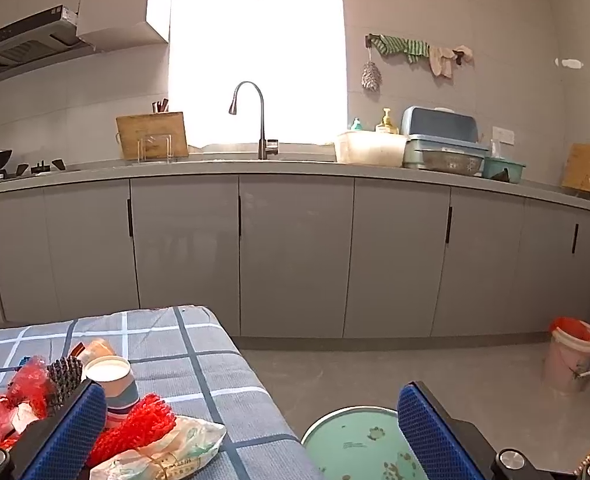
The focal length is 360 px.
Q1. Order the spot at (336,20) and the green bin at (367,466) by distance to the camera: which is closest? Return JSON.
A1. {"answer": "green bin at (367,466)"}

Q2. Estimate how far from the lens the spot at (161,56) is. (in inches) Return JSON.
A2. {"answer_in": 66.2}

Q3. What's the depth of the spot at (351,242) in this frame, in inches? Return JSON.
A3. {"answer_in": 53.7}

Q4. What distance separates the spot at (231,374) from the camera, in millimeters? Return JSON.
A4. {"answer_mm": 476}

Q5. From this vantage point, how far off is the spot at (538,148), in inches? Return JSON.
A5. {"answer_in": 73.8}

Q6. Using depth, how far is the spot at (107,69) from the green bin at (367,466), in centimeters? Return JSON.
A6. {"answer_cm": 212.9}

